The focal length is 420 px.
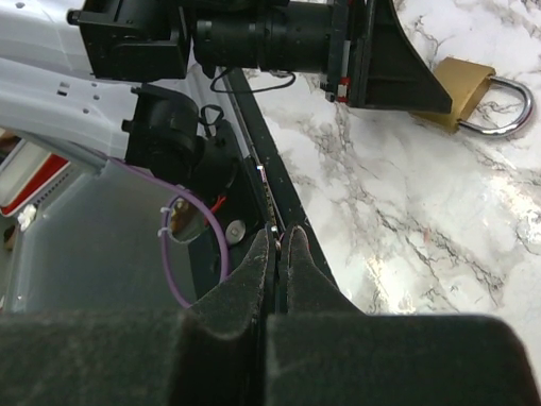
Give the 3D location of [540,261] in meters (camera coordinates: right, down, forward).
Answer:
(0.189, 0.042, 0.279)

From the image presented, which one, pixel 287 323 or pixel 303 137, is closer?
pixel 287 323

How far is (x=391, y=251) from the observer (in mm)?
356

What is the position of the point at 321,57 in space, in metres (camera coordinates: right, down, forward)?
(0.040, -0.115, 0.324)

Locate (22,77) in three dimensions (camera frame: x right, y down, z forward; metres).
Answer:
(-0.225, -0.115, 0.388)

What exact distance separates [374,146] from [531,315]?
0.207 meters

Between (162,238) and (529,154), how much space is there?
437 mm

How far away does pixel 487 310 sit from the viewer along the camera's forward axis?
0.952 feet

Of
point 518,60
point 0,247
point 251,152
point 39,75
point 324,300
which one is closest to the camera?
point 324,300

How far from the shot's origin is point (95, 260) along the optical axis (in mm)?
667

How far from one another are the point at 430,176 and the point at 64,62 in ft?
1.037

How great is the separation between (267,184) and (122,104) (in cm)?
17.7

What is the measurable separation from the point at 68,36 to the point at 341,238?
280 millimetres

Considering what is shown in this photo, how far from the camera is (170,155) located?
43.1 cm

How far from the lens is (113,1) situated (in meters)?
0.310

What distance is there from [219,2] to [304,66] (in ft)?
0.269

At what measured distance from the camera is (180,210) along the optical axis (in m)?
0.575

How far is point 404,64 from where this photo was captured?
0.995 feet

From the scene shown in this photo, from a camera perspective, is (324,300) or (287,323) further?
(324,300)

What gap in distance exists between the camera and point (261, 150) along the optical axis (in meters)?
0.522

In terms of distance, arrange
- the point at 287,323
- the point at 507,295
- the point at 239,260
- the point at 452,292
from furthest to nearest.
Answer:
the point at 239,260, the point at 452,292, the point at 507,295, the point at 287,323

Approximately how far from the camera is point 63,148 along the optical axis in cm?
72.0

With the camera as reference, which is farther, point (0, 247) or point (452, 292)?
point (0, 247)
